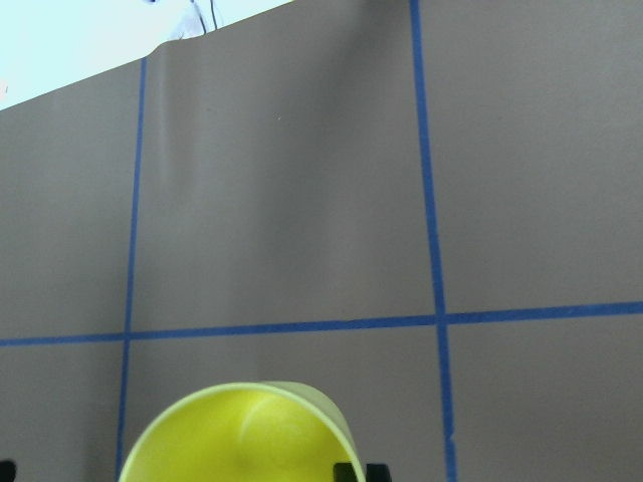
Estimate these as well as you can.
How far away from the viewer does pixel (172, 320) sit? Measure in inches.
Approximately 21.5 inches
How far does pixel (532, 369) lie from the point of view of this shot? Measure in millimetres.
Approximately 406 millimetres
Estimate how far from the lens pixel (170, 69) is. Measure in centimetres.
Approximately 63.1 centimetres
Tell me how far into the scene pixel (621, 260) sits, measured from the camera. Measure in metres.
Approximately 0.400 metres
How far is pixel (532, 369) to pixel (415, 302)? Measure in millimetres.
Approximately 117 millimetres
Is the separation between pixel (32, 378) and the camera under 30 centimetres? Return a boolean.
False
